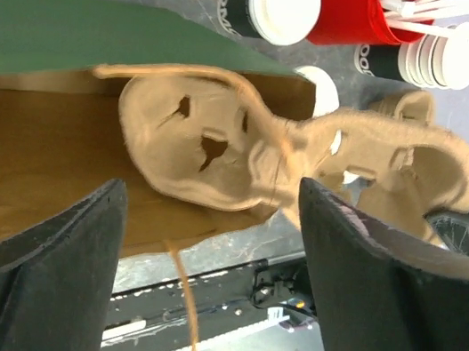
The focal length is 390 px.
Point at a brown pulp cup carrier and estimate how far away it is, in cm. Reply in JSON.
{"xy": [224, 155], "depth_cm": 28.1}
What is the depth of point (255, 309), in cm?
64.3
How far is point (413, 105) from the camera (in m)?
0.644
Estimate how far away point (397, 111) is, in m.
0.620
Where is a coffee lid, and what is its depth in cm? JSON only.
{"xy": [457, 55], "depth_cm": 50.4}
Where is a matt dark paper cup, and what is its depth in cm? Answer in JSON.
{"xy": [269, 8], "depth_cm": 40.6}
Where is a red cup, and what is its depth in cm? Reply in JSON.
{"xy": [350, 24], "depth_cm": 48.8}
